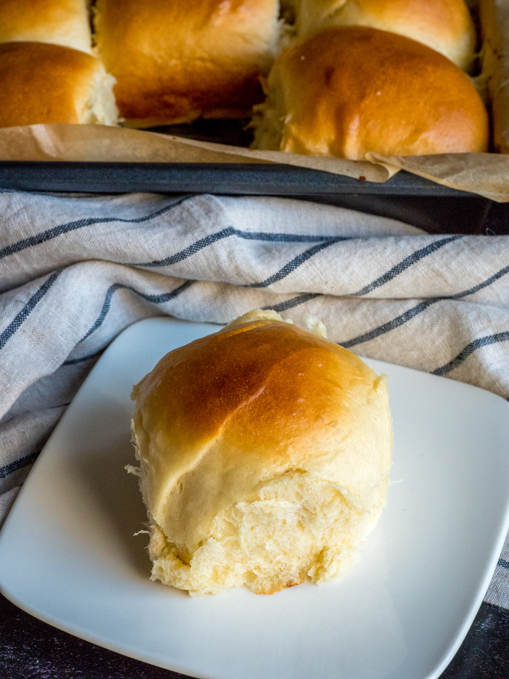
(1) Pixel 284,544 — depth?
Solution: Roughly 10.4 in
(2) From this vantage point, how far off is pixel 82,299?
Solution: Roughly 13.7 in
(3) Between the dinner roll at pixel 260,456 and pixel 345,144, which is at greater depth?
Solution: Pixel 345,144
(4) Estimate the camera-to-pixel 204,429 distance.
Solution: Roughly 10.3 in
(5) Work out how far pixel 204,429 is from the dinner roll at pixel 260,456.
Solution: Roughly 0.7 in
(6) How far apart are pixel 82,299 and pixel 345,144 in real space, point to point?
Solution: Roughly 4.6 in
